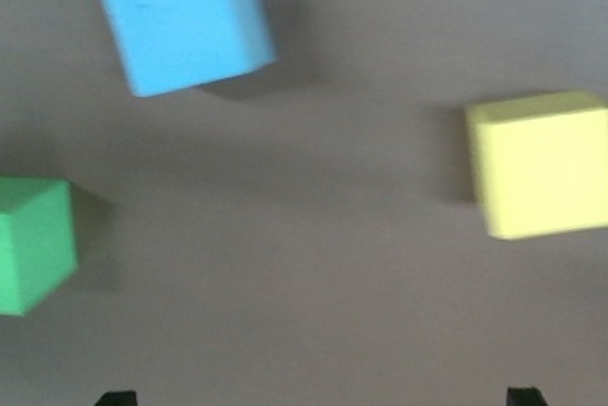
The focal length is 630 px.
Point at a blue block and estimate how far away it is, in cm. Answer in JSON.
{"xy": [186, 12], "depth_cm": 29.8}
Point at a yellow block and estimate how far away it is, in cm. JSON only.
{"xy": [548, 152], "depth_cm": 30.4}
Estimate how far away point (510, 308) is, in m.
0.39
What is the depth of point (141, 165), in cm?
37.6
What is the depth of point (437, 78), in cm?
35.4
